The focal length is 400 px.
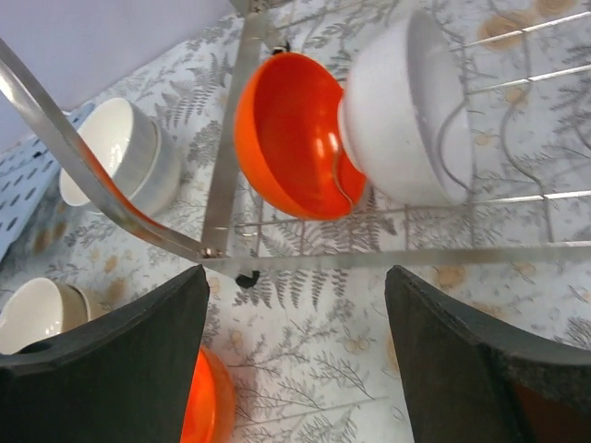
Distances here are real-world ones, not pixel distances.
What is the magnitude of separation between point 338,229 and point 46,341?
10.50 inches

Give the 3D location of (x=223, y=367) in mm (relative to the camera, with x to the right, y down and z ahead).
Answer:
(-55, 110, 299)

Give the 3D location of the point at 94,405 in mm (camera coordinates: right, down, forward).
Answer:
(-35, 32, 68)

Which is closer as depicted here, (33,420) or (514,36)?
(33,420)

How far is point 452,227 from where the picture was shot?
28.6 centimetres

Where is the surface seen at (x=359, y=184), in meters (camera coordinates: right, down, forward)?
(0.048, -0.028, 0.297)

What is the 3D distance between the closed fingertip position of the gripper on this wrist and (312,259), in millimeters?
180

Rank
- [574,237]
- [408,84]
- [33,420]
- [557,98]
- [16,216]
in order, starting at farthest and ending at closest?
[16,216] > [557,98] > [574,237] > [408,84] > [33,420]

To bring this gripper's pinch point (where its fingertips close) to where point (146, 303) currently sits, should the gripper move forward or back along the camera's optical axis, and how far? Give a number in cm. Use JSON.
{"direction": "back", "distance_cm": 4.5}

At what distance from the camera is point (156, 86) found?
0.565 meters

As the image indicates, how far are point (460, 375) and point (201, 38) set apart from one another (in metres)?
0.576

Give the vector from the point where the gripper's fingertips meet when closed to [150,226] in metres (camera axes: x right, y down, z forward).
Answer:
(-0.095, -0.017, 0.111)

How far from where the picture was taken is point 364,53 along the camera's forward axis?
211 mm

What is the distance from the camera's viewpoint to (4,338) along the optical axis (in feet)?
1.235

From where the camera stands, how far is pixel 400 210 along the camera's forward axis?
31.0 centimetres

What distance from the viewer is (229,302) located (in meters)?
0.360

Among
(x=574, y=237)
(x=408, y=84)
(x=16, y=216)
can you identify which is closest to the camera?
(x=408, y=84)

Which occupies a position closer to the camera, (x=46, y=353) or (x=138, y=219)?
(x=46, y=353)

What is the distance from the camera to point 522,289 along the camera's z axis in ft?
0.820

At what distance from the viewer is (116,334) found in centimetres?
8.3

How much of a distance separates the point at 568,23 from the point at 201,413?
38.9cm

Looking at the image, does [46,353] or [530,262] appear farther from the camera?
[530,262]

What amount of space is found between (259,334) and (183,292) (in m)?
0.226

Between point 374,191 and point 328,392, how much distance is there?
0.160 m

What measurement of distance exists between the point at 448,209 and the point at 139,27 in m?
0.498

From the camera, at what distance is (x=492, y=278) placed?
26.1cm

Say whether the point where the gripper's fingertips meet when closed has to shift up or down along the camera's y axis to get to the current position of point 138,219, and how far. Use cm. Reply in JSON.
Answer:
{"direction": "up", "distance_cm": 2.1}
